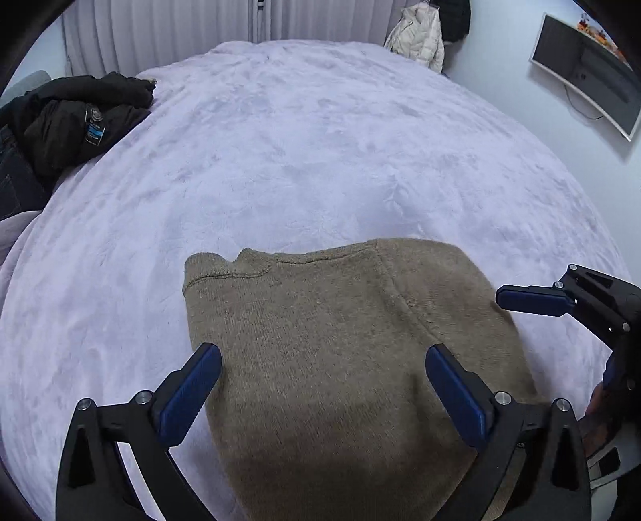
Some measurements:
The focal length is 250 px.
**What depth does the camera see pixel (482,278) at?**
The depth is 17.6 cm.

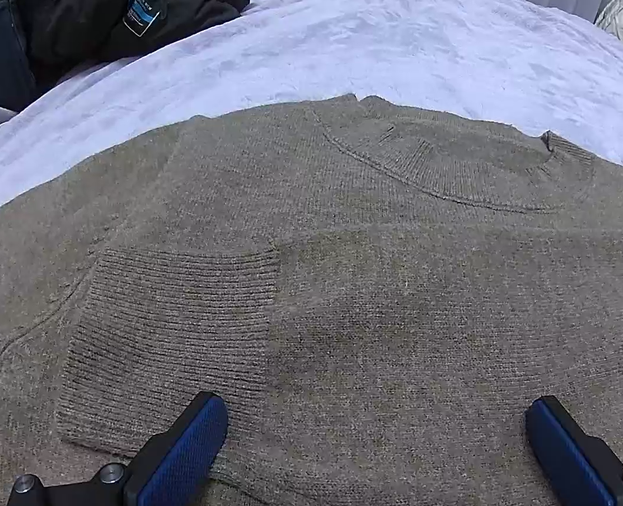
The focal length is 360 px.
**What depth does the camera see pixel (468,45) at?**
The depth is 34.1 cm.

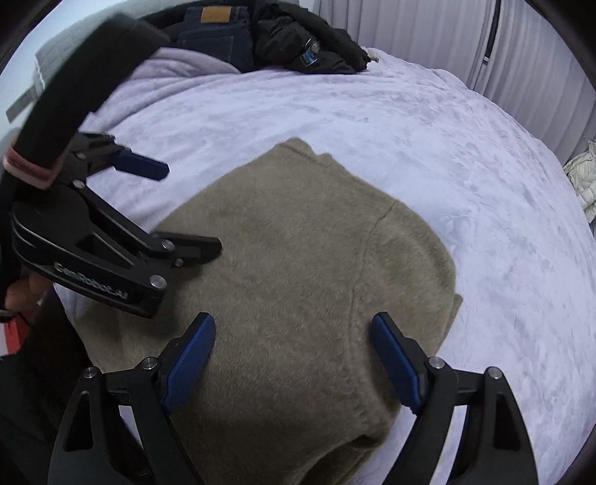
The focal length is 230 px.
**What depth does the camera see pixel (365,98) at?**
The depth is 42.4 cm.

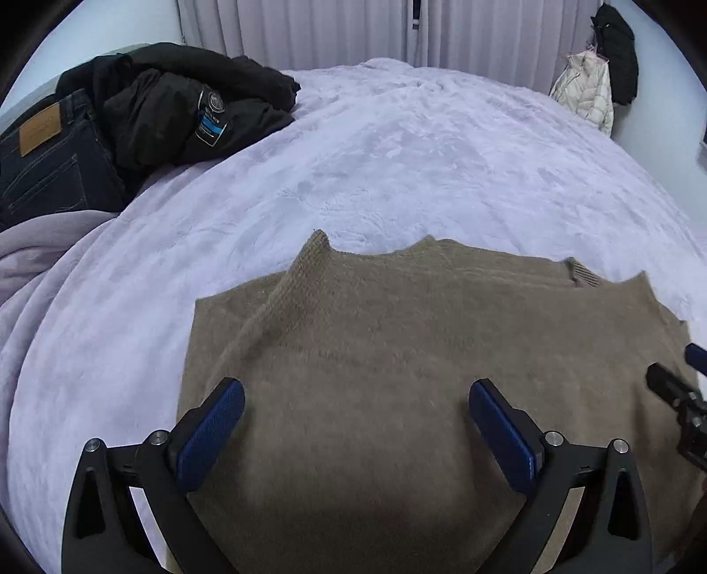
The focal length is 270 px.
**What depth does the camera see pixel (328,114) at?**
The depth is 42.9 cm.

